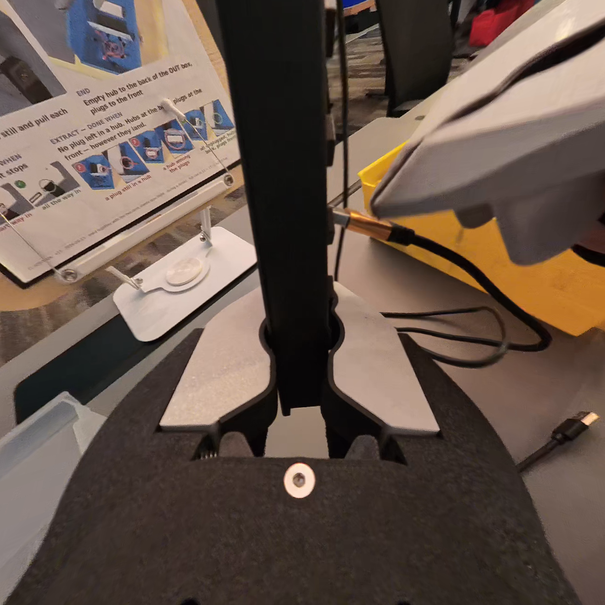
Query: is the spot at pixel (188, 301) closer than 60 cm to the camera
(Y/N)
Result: Y.
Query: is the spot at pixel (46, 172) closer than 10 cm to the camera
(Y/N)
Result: N.
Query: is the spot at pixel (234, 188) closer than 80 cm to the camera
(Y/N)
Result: Y.
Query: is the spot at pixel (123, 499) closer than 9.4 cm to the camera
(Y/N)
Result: Y.
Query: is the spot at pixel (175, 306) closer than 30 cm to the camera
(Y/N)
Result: N.
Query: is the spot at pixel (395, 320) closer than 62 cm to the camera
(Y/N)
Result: Y.
